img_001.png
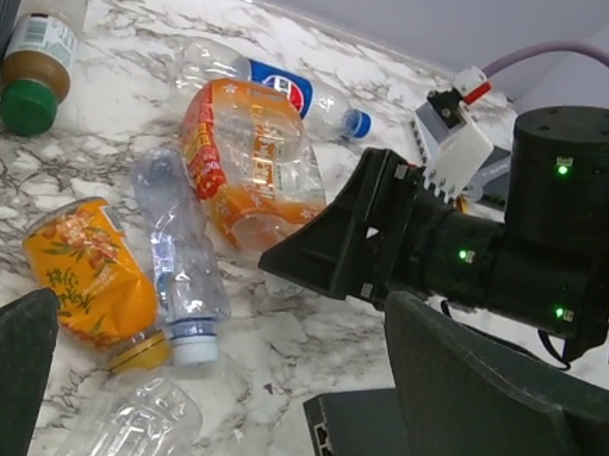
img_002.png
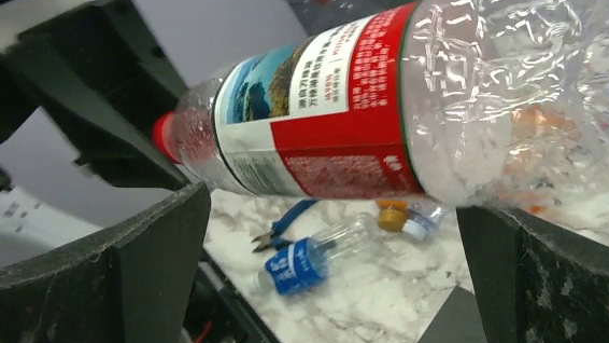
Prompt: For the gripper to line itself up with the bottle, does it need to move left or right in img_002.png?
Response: right

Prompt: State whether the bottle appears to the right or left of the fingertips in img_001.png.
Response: left

